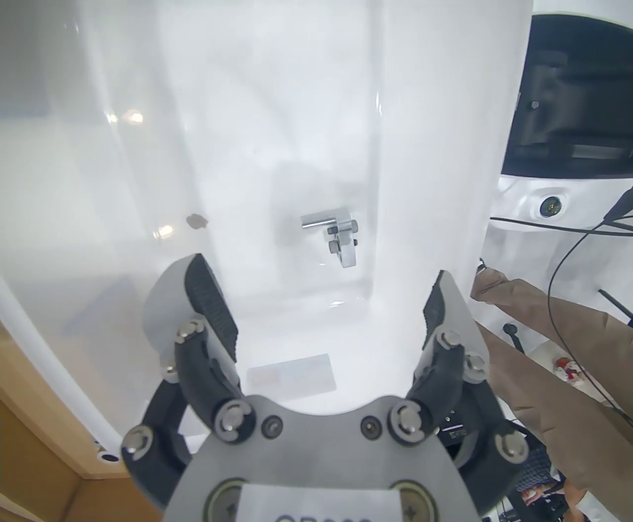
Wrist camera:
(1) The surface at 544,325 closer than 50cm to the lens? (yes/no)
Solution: no
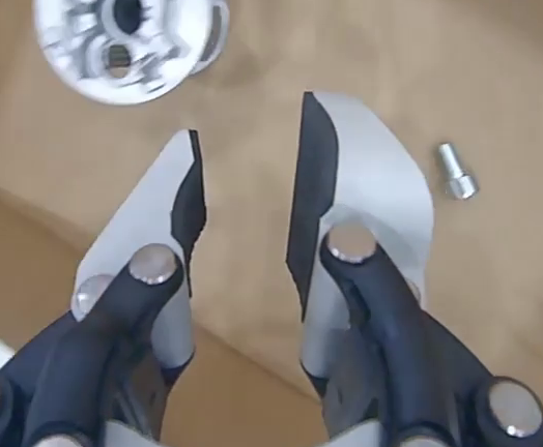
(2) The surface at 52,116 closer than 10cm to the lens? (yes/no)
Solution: no
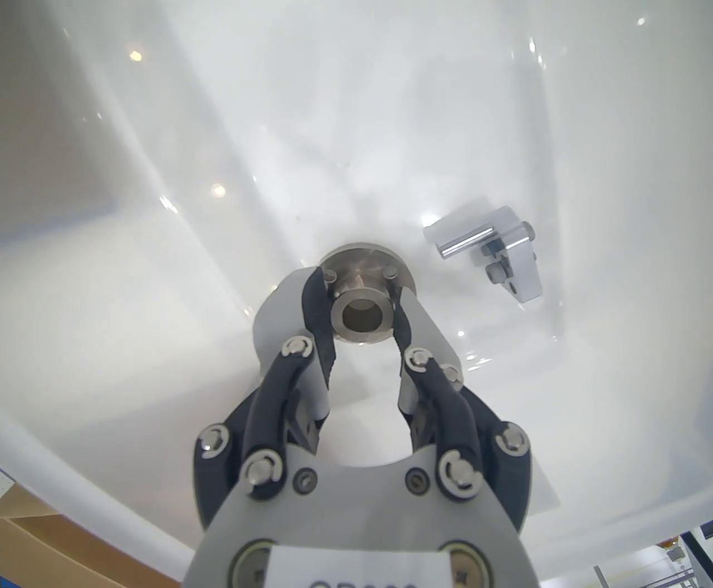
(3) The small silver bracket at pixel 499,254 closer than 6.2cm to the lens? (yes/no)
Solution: no
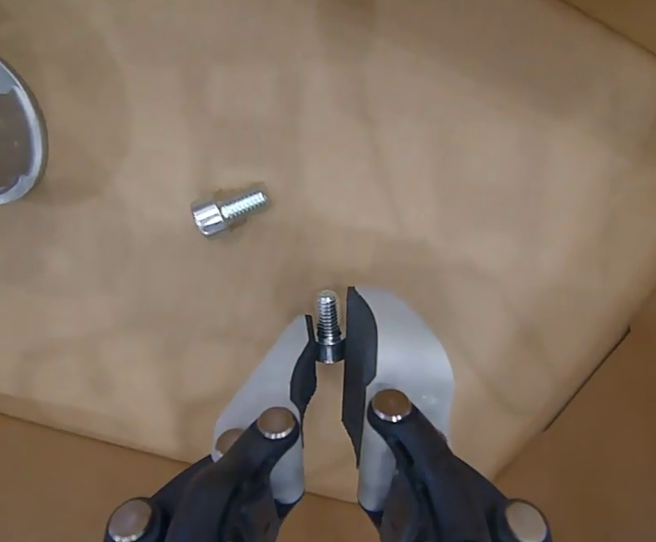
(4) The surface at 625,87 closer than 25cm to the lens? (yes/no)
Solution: yes
